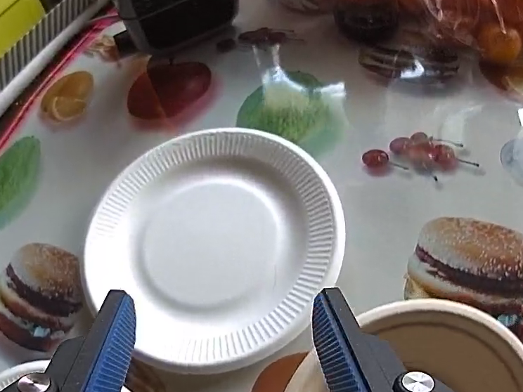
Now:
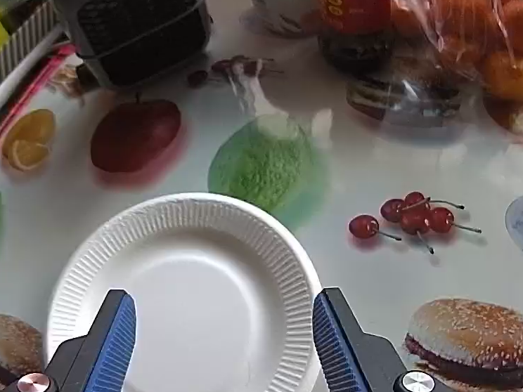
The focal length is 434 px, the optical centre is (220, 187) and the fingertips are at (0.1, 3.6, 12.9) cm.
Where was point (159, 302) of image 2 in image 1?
[190, 220]
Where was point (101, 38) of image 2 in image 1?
[144, 2]
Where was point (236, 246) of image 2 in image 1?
[264, 170]
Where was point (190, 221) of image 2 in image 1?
[221, 150]
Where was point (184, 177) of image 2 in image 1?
[215, 119]
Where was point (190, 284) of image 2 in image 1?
[221, 203]
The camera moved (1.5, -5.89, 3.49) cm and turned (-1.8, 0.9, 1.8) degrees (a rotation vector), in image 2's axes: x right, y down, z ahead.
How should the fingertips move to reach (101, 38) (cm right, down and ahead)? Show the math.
Same point in image 1: (144, 2)
Lens distortion: too large to triangulate
Depth ≈ 32.6 cm
Right of the camera ≈ -9.6 cm
Down from the camera ≈ -12.0 cm
Offset = (right, down, depth) − fingertips = (-9.6, -12.0, 32.6) − (0.1, 3.6, 12.9) = (-9.7, -15.6, 19.7) cm
If I closed now, would that point be between the fingertips? no
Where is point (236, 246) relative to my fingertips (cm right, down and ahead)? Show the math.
Same point in image 1: (264, 170)
Lens distortion: small
Without the rotation = (264, 170) rotated by (1.8, -0.9, -1.8) degrees = (256, 155)
Shift in y = 155 − 246 = -91 px
Pixels from centre = 155 − 187 = -32 px
Depth = (focal length × move down − pixels from centre × move ahead) / shift = (434 × (-5.89) − (-32) × 3.49) / (-91) = (-2556.26 − (-111.68)) / (-91) = -2444.58 / (-91) = 26.9 cm
Right of the camera = (x − centre x) × depth / focal length = (236 − 220) × 26.9 / 434 = 1.0 cm
Down from the camera = (y − centre y) × depth / focal length = (246 − 187) × 26.9 / 434 = 3.7 cm
Offset = (right, down, depth) − fingertips = (1.0, 3.7, 26.9) − (0.1, 3.6, 12.9) = (0.9, 0.1, 14.0) cm
If I closed now, would that point be between the fingertips? no
